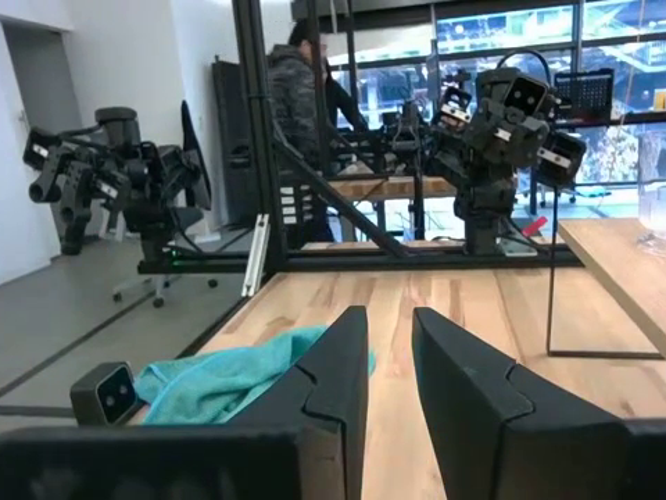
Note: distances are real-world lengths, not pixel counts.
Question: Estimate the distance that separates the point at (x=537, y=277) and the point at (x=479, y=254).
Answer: 4.0 inches

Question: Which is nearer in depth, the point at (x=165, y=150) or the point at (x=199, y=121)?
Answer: the point at (x=165, y=150)

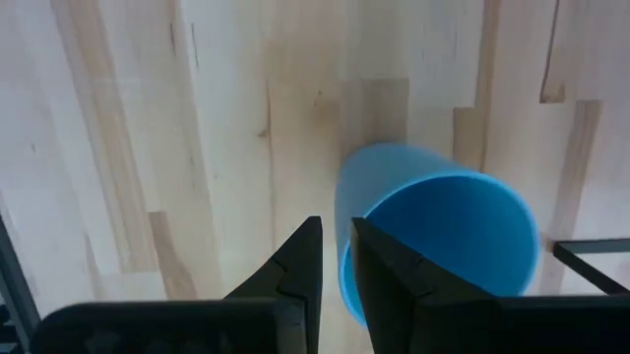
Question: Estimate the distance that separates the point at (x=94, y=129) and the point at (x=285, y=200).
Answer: 5.3 inches

